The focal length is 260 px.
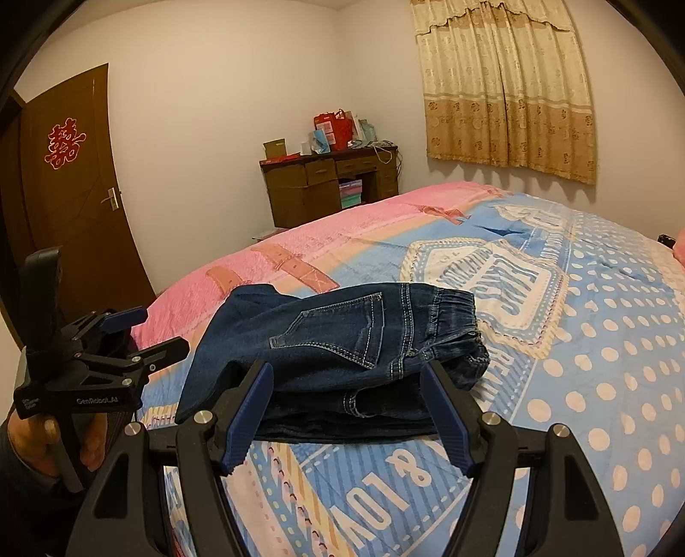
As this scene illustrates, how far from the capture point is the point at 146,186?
1.414 metres

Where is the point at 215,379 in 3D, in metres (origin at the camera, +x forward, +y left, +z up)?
(0.264, 0.149, -0.097)

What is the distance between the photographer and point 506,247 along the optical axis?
56.1 cm

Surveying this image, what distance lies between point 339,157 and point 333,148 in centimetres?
40.7

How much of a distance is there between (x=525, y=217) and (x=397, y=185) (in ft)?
6.242

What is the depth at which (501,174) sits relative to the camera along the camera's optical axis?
1.712 meters

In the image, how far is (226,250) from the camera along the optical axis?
2.087 metres

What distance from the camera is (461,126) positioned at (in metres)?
1.687

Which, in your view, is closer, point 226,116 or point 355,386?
point 355,386

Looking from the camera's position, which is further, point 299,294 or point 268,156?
point 268,156

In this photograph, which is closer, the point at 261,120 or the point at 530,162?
the point at 530,162

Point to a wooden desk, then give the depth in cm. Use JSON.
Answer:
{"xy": [325, 188], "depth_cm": 188.8}

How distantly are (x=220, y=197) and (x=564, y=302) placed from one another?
7.367ft

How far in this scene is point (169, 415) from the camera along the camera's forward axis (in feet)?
0.882

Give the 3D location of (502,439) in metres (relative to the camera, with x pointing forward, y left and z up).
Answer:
(0.064, -0.050, -0.046)

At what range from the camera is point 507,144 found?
1496 millimetres

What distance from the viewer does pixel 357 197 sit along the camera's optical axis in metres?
2.229

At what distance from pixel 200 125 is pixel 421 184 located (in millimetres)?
2074
